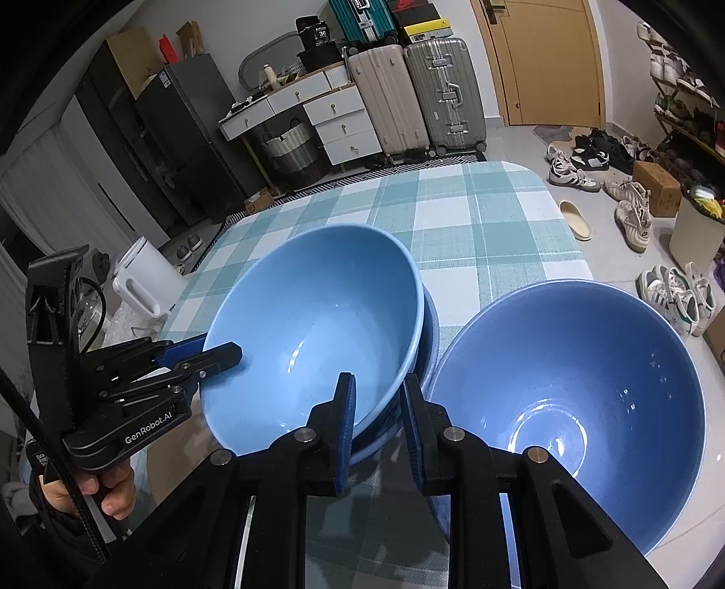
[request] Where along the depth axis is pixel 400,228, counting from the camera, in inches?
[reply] 15.8 in
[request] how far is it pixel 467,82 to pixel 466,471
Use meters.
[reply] 1.860 m
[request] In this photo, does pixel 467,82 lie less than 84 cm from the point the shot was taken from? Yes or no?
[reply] no
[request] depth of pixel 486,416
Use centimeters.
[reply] 16.9 cm
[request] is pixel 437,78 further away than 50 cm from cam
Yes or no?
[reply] yes
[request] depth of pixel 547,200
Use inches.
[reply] 13.2 in
